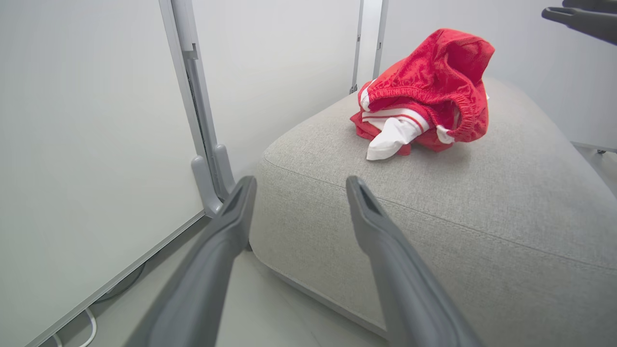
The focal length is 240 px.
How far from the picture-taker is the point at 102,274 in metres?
0.471

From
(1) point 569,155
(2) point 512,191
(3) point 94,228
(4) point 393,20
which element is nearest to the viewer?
(2) point 512,191

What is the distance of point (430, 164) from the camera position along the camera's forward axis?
0.331m

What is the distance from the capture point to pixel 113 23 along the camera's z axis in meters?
0.388

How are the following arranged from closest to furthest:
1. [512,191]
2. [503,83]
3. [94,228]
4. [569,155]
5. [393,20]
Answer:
[512,191] < [569,155] < [94,228] < [503,83] < [393,20]

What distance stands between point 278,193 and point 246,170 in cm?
46.1

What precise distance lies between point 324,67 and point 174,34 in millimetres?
749

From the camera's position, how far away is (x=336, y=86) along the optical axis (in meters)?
1.287

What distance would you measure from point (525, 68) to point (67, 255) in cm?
156.6

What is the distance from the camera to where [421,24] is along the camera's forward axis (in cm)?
112.5

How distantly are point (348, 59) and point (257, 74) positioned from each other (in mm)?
792

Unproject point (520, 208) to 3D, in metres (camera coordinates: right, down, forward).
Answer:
(0.242, 0.049, 0.260)

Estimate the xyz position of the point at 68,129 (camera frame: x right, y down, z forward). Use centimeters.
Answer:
(-39.9, -6.0, 37.1)

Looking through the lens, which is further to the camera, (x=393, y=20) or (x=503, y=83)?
(x=393, y=20)

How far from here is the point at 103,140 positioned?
421 millimetres

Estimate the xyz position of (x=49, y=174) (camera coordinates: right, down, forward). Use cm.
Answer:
(-42.3, 1.4, 36.1)

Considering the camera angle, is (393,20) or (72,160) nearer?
(72,160)

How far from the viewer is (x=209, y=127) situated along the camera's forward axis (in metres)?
0.630

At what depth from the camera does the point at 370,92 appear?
0.357 metres

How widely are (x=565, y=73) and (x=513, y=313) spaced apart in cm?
115.4

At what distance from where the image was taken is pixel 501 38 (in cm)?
95.3

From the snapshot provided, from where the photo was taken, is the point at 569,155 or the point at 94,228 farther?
the point at 94,228

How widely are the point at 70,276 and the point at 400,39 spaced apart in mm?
1514
